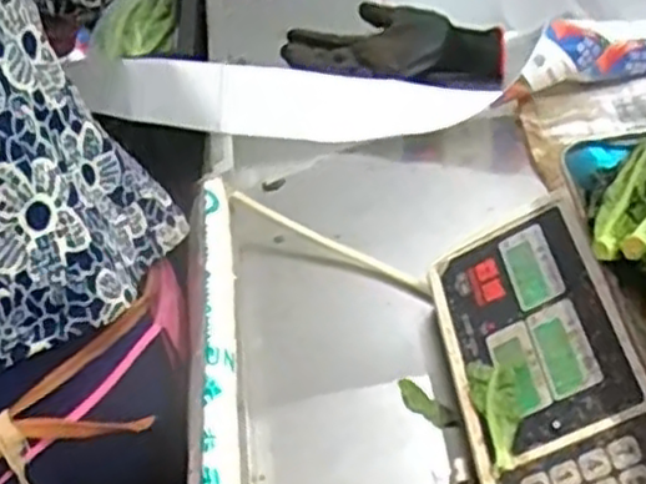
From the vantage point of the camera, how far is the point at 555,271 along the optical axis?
55.6cm

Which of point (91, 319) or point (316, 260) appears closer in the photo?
point (91, 319)

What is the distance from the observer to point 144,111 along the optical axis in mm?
777

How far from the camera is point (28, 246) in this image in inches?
19.80

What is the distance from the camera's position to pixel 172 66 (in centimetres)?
77.3

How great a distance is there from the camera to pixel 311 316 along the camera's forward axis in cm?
65.2

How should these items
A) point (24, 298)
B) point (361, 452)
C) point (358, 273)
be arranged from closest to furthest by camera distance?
point (24, 298)
point (361, 452)
point (358, 273)

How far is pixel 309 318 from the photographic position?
0.651 meters

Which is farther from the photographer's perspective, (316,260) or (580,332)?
(316,260)

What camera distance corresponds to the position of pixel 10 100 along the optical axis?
1.634 feet

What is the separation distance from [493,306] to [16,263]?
29.4 cm

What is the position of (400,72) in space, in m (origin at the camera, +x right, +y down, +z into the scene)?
(0.073, -0.158, 0.816)

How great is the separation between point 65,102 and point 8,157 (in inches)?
2.78

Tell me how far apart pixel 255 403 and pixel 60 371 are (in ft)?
0.436

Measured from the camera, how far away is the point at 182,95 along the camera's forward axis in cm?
77.4

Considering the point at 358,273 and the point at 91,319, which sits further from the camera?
the point at 358,273

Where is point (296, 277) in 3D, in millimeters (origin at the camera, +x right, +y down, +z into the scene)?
(-21, 28, 685)

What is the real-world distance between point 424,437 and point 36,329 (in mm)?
249

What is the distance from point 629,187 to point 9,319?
0.367 m

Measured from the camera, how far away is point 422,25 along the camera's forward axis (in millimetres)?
826

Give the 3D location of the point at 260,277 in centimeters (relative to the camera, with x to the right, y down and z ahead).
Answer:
(-4.9, 2.8, 68.4)

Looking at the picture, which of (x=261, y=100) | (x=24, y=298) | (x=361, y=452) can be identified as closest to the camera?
(x=24, y=298)

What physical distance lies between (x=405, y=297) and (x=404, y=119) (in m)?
0.212
